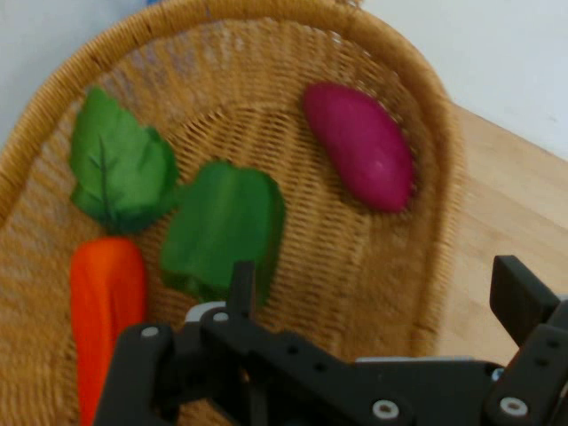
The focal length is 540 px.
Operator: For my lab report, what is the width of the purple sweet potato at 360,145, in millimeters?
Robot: It measures about 47 mm.
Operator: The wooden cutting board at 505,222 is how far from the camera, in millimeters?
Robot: It's 348 mm away.
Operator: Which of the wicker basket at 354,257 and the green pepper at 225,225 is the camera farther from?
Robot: The wicker basket, by depth.
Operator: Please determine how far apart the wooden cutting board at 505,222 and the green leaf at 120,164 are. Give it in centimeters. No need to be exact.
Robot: Around 25 cm, point to point.
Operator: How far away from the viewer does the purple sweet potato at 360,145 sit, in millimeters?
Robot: I'd estimate 319 mm.
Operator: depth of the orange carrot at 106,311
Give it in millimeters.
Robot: 304 mm from the camera.
